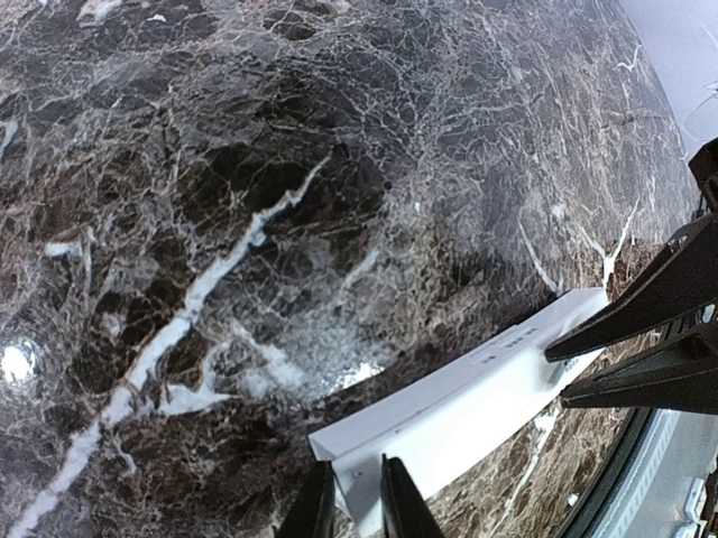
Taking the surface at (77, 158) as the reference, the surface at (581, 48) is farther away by 15.1 cm.
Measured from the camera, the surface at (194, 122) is 10.4 cm away.
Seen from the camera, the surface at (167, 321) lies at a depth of 9.7 cm.
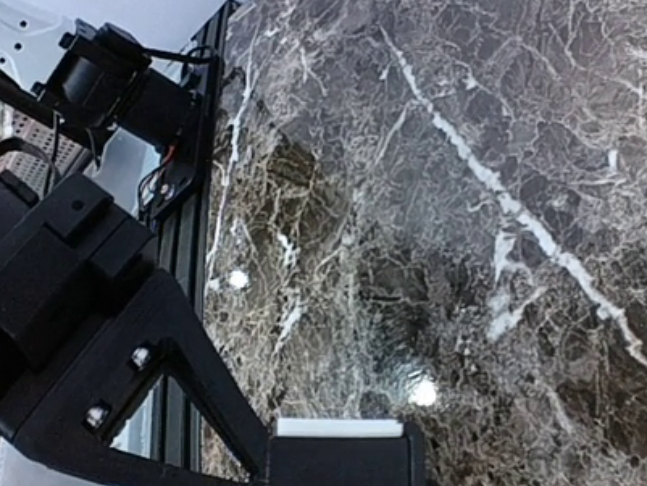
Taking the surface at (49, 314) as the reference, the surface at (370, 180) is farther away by 16.3 cm.
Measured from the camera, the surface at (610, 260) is 17.2 cm away.
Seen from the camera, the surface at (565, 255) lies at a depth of 18.6 cm.
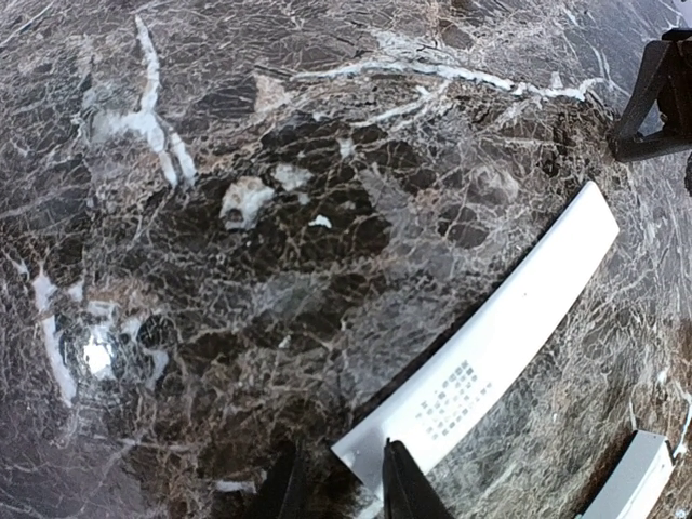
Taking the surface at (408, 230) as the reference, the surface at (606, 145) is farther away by 3.5 cm.
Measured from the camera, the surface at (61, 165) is 8.9 cm away.
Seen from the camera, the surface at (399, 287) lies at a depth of 11.0 cm.
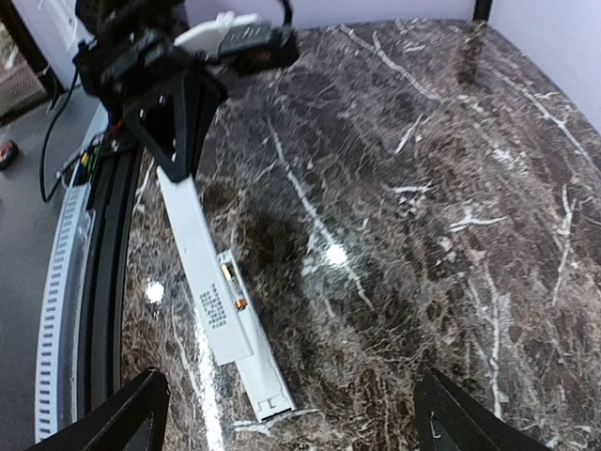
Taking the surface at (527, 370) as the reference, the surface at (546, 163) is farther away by 10.8 cm.
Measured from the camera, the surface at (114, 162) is 41.1 cm away.
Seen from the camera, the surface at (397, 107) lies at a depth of 39.5 cm.
